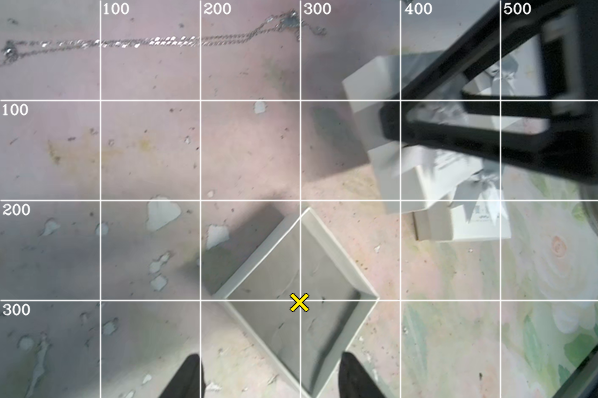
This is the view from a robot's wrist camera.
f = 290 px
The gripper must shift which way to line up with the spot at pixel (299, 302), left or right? right
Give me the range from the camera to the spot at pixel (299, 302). 7.3 inches
